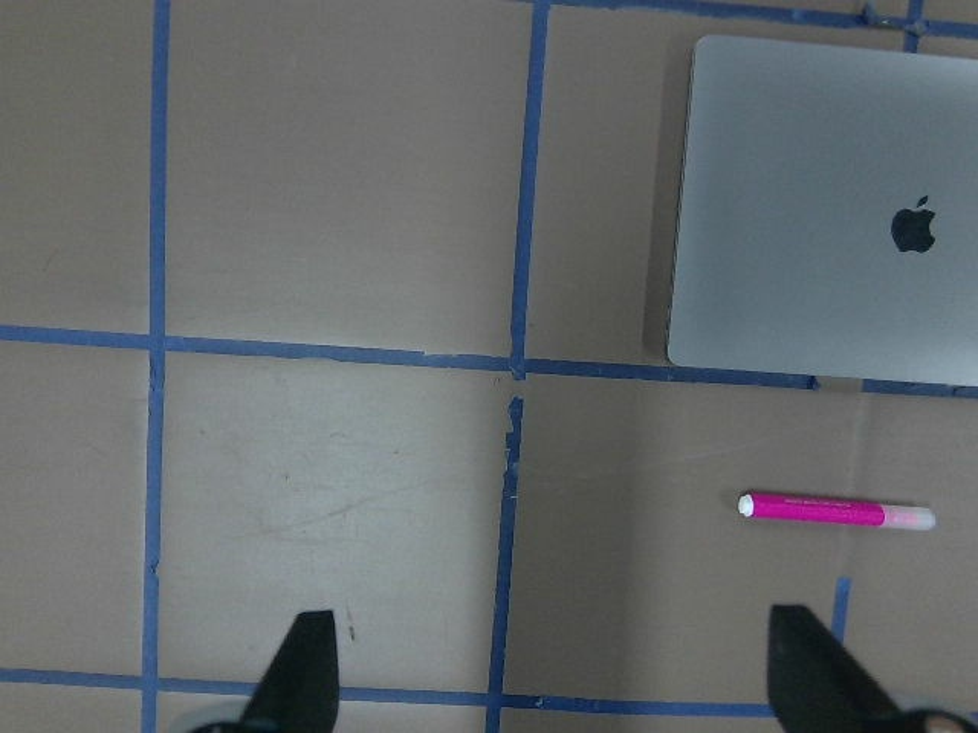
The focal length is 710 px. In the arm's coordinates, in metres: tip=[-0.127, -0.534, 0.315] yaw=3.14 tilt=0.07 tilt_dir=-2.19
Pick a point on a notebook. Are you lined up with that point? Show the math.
Notebook: pixel (827, 237)
Going straight down, the gripper lands at: (497, 426)
Offset right in the picture ≈ 0.220 m
Offset up in the picture ≈ 0.121 m
Picture right, in the arm's axes = (cos(yaw), sin(yaw)) = (cos(3.14), sin(3.14)) = (-1.000, 0.002)
Picture up, in the arm's axes = (-sin(yaw), cos(yaw)) = (-0.002, -1.000)
Move = offset right * picture right + offset up * picture up = 0.220 * (-1.000, 0.002) + 0.121 * (-0.002, -1.000) = (-0.220, -0.121) m
New position = tip + move = (-0.127, -0.534) + (-0.220, -0.121) = (-0.347, -0.655) m
Length of the move = sqrt((-0.220)^2 + (-0.121)^2) = 0.251 m
Lined up (within 0.02 m)? 0.251 >= 0.02, so no
